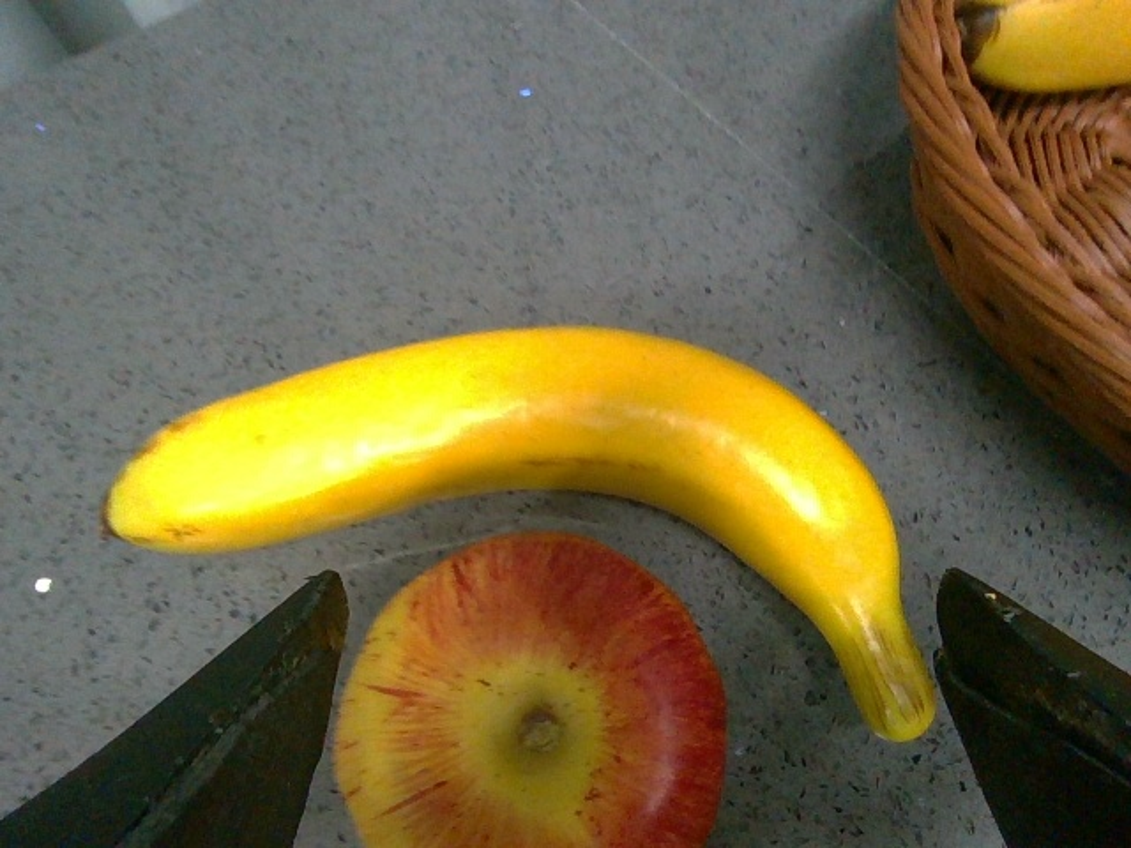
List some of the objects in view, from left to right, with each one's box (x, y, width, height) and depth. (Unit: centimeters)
- yellow banana: [104, 327, 831, 413]; 15.2 cm
- red yellow apple: [334, 532, 392, 316]; 10.9 cm
- brown wicker basket: [896, 0, 235, 472]; 15.0 cm

